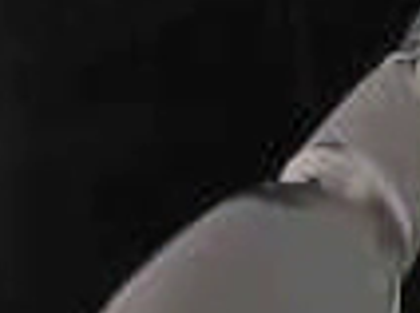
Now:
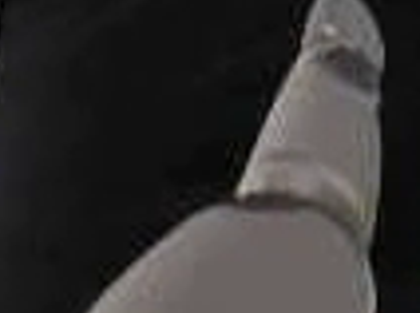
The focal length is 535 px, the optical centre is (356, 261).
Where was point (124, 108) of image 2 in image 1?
[37, 31]
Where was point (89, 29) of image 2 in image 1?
out of view
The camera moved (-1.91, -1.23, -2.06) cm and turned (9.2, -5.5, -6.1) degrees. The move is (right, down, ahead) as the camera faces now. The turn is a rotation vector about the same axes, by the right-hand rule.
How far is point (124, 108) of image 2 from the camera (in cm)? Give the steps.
Same point in image 1: (37, 31)
Lens distortion: too large to triangulate
Depth by eye ≈ 102.4 cm
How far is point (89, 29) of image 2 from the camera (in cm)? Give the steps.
Same point in image 1: out of view, so can't triangulate
Depth by eye ≈ 117.5 cm
